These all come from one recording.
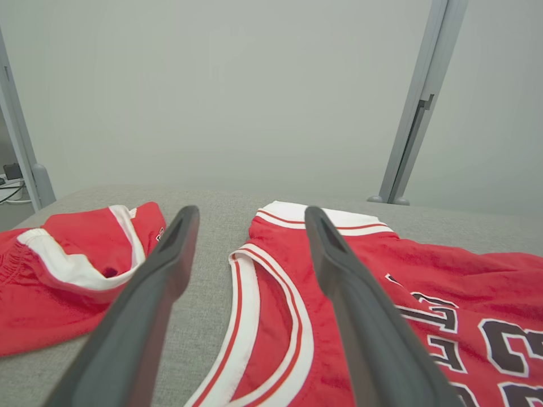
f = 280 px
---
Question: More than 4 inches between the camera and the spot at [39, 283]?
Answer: yes

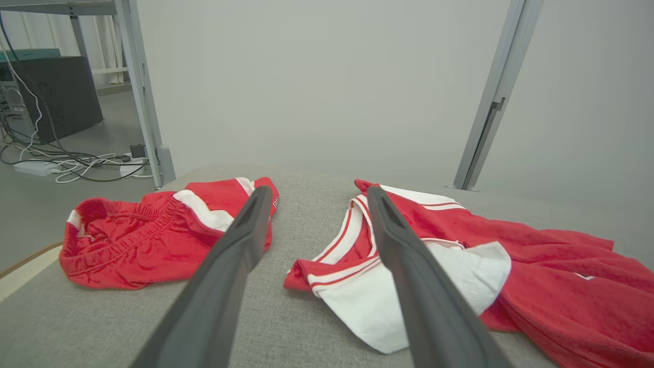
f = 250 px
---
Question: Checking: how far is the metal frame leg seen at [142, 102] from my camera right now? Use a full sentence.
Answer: The metal frame leg seen at [142, 102] lies at roughly 34.4 inches from the camera.

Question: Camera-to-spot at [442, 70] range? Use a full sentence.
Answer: The spot at [442, 70] appears at a camera distance of 24.4 inches.

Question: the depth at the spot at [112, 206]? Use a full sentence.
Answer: The depth at the spot at [112, 206] is 10.8 inches.

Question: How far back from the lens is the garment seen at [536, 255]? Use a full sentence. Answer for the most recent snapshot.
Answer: The estimated depth of the garment seen at [536, 255] from the camera is 10.4 inches.

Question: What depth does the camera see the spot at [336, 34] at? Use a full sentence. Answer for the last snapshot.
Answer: The depth of the spot at [336, 34] is 24.7 inches.

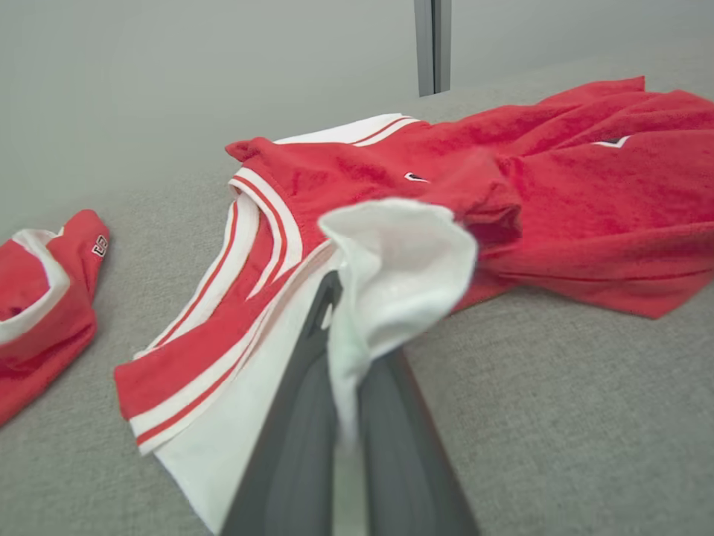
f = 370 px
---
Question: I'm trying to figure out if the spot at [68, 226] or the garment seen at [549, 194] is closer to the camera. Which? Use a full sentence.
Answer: Between the spot at [68, 226] and the garment seen at [549, 194], the one more in the foreground is the garment seen at [549, 194].

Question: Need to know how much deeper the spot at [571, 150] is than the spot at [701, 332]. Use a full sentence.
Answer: Relative to the spot at [701, 332], the spot at [571, 150] is further back by 1.5 inches.

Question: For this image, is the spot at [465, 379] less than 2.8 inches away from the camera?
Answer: no

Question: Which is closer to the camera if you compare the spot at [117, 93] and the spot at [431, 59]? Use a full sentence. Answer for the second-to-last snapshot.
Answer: Between the spot at [117, 93] and the spot at [431, 59], the lens is nearest to the spot at [431, 59].

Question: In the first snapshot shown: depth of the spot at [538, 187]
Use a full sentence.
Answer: From the look of it, the spot at [538, 187] is 27.6 inches from the camera.

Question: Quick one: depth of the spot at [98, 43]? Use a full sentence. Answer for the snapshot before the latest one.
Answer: Along the camera's viewing axis, the spot at [98, 43] is 96.2 inches out.

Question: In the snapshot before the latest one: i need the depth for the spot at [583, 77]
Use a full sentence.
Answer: The z-distance from the camera to the spot at [583, 77] is 22.5 inches.

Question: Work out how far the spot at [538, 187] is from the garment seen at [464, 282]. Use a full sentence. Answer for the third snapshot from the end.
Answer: A straight line from the spot at [538, 187] to the garment seen at [464, 282] would be 26.6 inches long.

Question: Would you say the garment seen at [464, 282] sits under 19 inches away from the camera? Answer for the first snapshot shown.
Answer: yes

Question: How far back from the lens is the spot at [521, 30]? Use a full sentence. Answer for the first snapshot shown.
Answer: The estimated depth of the spot at [521, 30] from the camera is 21.4 inches.

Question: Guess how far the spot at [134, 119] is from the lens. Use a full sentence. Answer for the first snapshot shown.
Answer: The spot at [134, 119] appears at a camera distance of 26.9 inches.

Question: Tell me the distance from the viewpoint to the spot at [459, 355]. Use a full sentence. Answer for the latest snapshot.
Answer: The spot at [459, 355] sits 6.5 inches from the camera.

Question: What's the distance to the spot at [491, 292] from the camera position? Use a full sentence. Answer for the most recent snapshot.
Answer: From the lens, the spot at [491, 292] is about 7.1 inches away.

